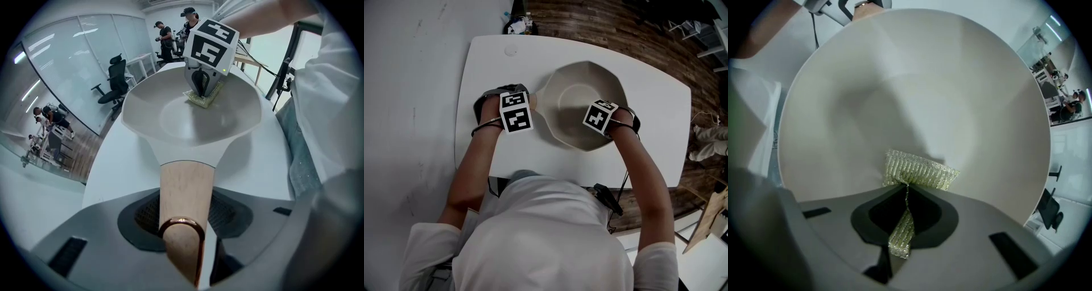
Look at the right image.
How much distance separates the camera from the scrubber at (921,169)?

About 11.5 cm.

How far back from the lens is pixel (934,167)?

About 11.3 cm.

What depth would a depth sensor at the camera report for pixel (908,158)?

About 11.7 cm.

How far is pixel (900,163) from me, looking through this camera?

About 11.7 cm.

